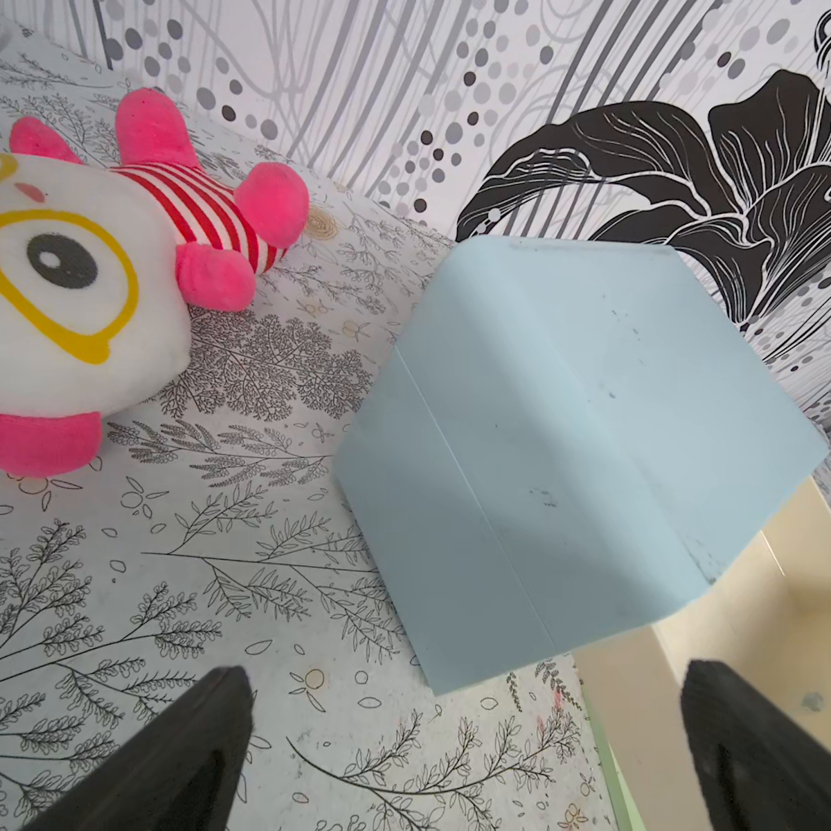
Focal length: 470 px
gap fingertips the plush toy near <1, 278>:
21 centimetres
